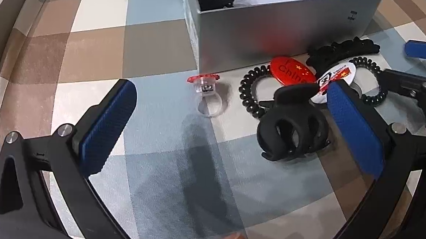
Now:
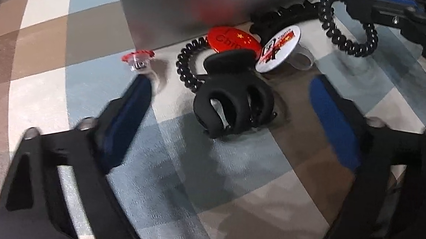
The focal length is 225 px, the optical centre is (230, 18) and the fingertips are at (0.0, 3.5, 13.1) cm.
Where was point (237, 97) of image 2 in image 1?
[301, 126]
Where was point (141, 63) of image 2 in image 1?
[208, 86]
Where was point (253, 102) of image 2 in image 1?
[311, 131]
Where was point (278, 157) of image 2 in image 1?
[323, 180]
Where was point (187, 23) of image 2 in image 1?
[251, 51]
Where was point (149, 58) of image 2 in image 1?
[215, 82]
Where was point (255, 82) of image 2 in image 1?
[315, 113]
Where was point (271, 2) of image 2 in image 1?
[326, 37]
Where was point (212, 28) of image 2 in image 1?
[273, 57]
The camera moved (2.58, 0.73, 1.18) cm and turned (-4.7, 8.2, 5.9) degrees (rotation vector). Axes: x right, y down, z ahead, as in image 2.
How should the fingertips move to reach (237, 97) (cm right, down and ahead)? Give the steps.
In image 1: (301, 126)
Lens distortion: too large to triangulate
Depth ≈ 11.3 cm
Right of the camera ≈ 0.3 cm
Down from the camera ≈ 4.2 cm
From the fingertips = (right, down, depth) - fingertips = (0.3, 4.2, 11.3) - (0.0, 3.5, 13.1) = (0.3, 0.7, -1.8) cm
Is that point where the fingertips would close? yes
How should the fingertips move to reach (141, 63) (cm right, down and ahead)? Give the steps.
In image 1: (208, 86)
Lens distortion: too large to triangulate
Depth ≈ 13.7 cm
Right of the camera ≈ -5.9 cm
Down from the camera ≈ 2.9 cm
From the fingertips = (right, down, depth) - fingertips = (-5.9, 2.9, 13.7) - (0.0, 3.5, 13.1) = (-5.9, -0.6, 0.6) cm
Is that point where the fingertips would close? no
